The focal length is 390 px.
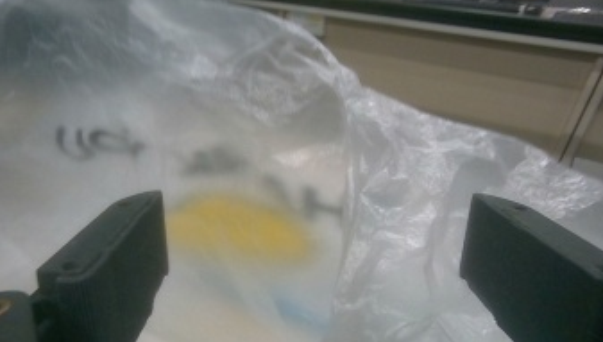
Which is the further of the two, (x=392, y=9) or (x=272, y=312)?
(x=392, y=9)

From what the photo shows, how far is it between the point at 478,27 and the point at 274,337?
3.488 ft

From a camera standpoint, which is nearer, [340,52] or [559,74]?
[559,74]

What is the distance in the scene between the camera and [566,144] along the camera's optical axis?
1.468 m

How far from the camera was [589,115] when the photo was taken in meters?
1.391

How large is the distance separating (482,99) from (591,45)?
562 millimetres

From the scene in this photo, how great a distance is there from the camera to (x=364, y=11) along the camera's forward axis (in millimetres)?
1253

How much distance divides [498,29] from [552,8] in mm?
727

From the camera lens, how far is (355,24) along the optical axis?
65.25 inches

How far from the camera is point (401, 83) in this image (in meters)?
1.675

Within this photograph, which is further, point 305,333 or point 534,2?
point 534,2

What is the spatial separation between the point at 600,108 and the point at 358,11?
34.57 inches

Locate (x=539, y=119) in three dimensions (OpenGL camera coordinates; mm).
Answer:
(874, 189, -1487)

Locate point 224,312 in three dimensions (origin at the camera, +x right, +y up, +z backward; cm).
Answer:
(-5.8, -10.7, -28.7)

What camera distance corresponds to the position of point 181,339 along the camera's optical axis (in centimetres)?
27.4

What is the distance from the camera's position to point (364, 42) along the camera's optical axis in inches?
65.89

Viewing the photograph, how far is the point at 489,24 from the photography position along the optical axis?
106.1 centimetres
